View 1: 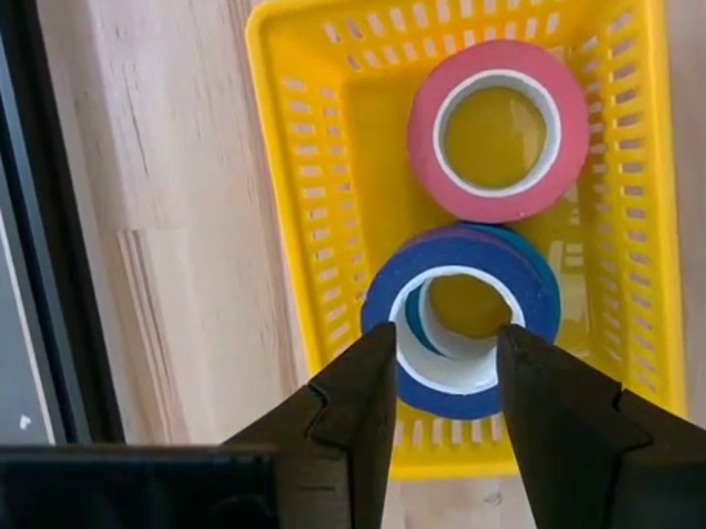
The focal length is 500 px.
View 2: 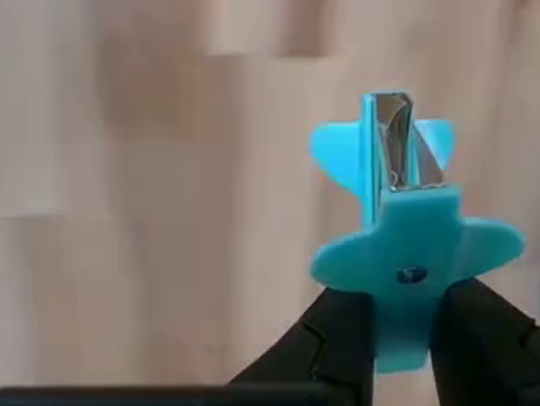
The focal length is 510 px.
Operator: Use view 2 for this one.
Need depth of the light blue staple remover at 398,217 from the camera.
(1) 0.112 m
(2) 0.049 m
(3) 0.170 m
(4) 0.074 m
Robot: (4) 0.074 m
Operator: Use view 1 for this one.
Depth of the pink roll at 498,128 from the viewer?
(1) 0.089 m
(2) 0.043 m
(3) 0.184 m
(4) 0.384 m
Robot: (3) 0.184 m
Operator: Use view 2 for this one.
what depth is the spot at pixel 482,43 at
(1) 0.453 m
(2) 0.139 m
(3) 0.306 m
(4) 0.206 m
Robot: (4) 0.206 m
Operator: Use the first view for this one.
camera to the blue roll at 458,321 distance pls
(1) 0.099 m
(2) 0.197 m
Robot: (2) 0.197 m
